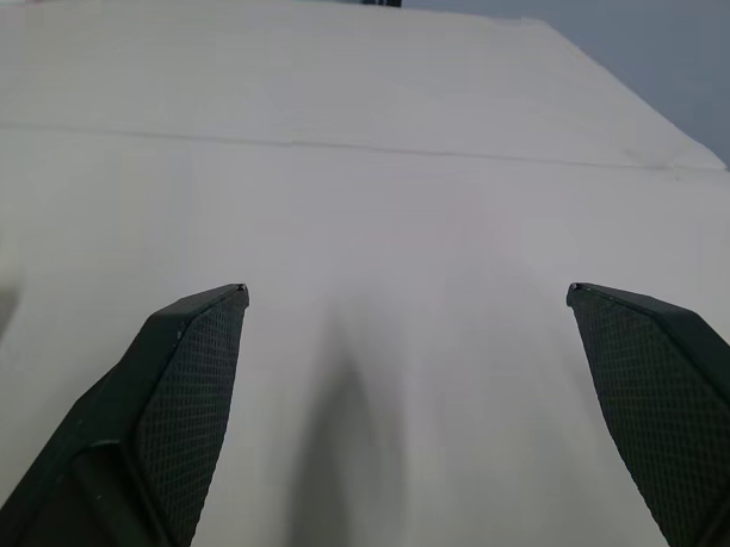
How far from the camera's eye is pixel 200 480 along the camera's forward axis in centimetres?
7.3

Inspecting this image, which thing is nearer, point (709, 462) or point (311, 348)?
point (709, 462)

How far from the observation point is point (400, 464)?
12.8 centimetres

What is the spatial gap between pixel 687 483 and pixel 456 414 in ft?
0.258

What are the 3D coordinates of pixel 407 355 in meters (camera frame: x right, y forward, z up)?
(0.014, 0.157, -0.027)

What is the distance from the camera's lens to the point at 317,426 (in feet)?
0.444

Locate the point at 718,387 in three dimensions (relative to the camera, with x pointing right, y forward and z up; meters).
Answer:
(0.046, 0.061, -0.015)

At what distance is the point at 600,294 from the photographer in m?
0.091

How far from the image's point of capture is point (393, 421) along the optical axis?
0.138 meters

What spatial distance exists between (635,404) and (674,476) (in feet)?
0.041

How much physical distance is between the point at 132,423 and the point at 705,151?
39.5cm

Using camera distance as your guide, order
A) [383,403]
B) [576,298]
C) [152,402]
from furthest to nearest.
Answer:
1. [383,403]
2. [576,298]
3. [152,402]

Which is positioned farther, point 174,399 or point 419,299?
point 419,299

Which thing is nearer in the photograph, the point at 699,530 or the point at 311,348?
the point at 699,530

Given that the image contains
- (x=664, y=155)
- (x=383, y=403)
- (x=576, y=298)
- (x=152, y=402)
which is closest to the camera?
(x=152, y=402)

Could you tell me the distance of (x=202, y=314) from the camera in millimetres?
78

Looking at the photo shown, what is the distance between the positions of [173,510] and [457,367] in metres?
0.106

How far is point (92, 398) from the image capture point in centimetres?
6.0

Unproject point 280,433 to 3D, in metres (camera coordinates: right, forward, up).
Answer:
(-0.024, 0.132, -0.045)

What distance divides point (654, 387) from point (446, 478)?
0.068m

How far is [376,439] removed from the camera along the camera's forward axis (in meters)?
0.133

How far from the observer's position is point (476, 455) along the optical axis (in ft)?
0.427

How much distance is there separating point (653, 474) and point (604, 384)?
1.9 cm
